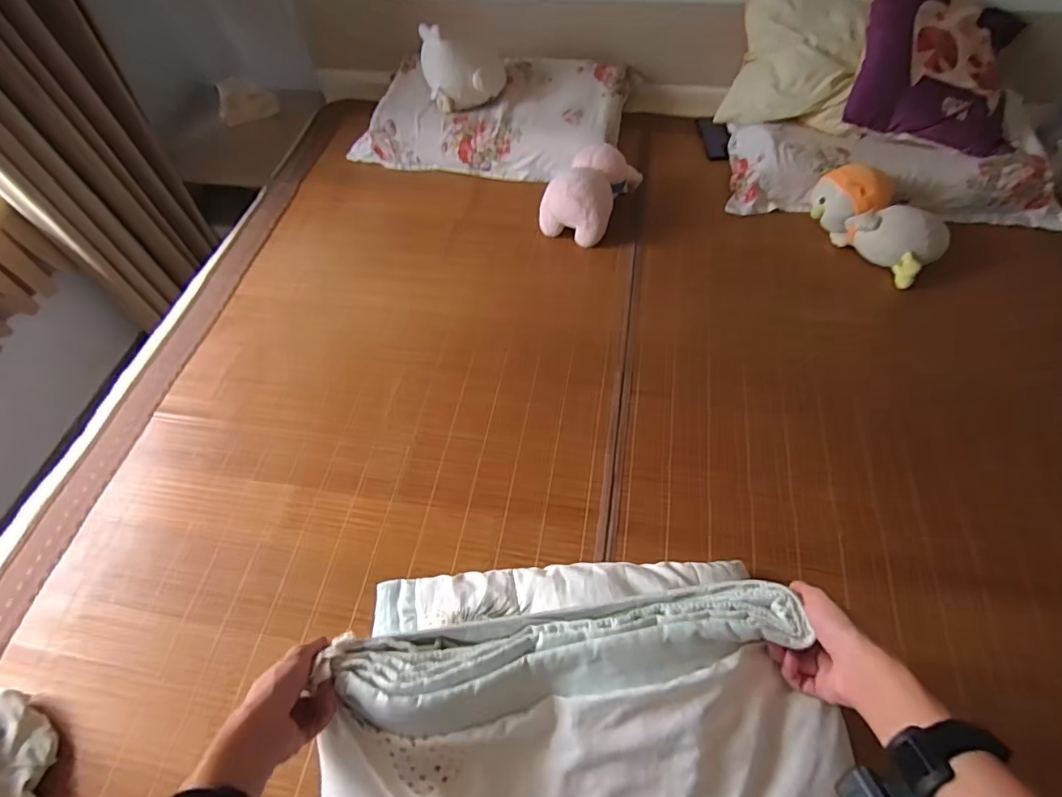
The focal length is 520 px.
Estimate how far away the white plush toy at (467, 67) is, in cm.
118.4
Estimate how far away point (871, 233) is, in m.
0.958
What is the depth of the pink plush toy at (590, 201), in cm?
108.2
